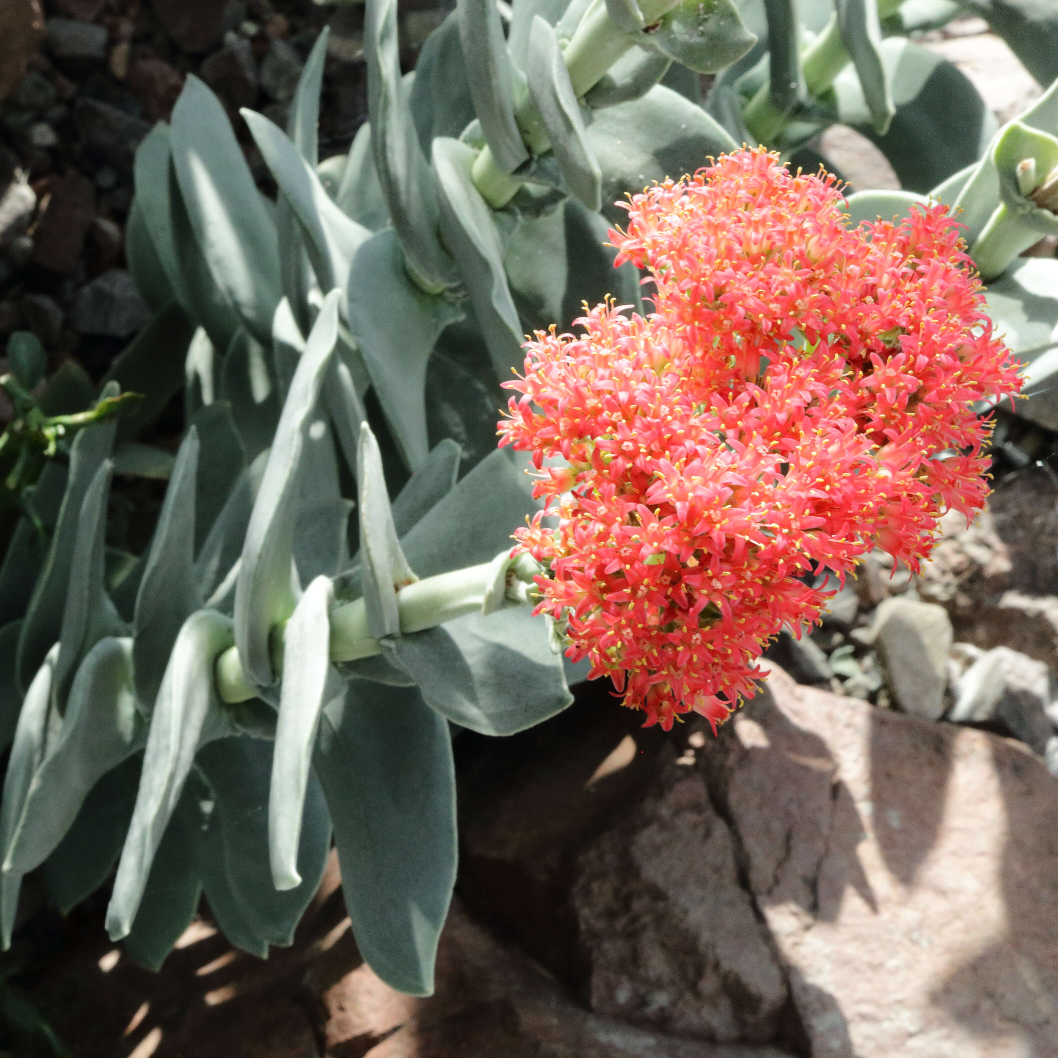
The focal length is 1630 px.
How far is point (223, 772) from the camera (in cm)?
54.1
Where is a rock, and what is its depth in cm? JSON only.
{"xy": [676, 923], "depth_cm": 60.4}
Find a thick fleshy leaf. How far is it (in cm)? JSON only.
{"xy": [279, 507], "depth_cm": 43.1}
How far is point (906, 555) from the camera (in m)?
0.399
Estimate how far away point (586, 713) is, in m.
0.692
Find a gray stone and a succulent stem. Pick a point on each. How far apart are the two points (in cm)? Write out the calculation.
Gray stone: pixel (914, 654), depth ≈ 73.9 cm
Succulent stem: pixel (409, 609), depth ≈ 43.9 cm
Gap across the image ≈ 21.0 cm
Depth gap = 73.9 - 43.9 = 30.0 cm
Total distance = √(gap across the image² + depth gap²) = √(21.0² + 30.0²) = 36.6 cm
